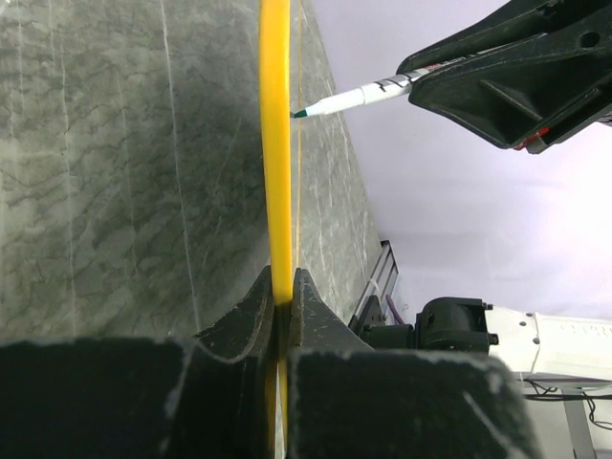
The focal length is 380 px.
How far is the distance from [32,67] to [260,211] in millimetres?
191

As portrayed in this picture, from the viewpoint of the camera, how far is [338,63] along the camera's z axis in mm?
651

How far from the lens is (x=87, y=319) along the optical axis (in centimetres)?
17.5

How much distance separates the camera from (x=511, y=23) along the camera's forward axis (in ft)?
0.60

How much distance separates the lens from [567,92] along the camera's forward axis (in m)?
0.19

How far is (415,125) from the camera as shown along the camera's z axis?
0.63 m

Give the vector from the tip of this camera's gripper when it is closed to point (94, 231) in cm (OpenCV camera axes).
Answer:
(-10.0, -1.8, 3.7)

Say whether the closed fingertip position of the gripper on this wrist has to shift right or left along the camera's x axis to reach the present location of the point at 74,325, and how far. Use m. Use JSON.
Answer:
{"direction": "left", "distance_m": 0.099}

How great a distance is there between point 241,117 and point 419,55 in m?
0.19

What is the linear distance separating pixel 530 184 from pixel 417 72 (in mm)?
542

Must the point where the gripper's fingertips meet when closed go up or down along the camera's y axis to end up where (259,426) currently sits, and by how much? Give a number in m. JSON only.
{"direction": "down", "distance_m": 0.017}

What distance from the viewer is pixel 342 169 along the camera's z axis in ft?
1.88

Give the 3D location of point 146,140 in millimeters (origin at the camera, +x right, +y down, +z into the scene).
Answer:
(-97, -56, 229)

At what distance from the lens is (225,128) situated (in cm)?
30.8

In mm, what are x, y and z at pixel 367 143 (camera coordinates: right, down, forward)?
(111, -156, 663)

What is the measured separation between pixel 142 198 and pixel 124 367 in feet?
0.67

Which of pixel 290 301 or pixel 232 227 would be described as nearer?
pixel 290 301

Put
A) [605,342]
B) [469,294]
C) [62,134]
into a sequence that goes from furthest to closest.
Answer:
[469,294] > [605,342] > [62,134]

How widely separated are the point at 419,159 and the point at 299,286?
58.9cm

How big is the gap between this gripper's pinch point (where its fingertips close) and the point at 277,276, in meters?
0.05

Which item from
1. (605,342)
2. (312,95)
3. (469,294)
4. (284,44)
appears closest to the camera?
(284,44)

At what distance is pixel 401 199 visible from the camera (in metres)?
0.69

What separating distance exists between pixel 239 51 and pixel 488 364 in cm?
37.7

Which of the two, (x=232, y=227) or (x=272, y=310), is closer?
(x=272, y=310)

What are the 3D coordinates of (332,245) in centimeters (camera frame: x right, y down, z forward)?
(3.5, 1.7, 47.1)

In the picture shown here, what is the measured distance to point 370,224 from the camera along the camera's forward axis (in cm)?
65.5

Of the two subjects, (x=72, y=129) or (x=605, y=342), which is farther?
(x=605, y=342)
